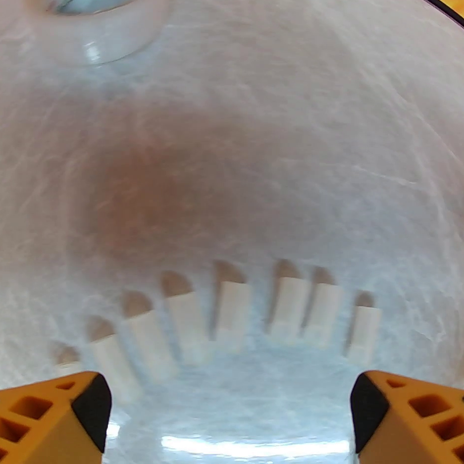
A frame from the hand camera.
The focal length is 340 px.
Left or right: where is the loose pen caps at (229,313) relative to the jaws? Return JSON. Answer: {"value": "right"}
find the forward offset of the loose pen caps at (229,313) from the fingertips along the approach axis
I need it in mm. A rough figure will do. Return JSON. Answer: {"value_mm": 72}
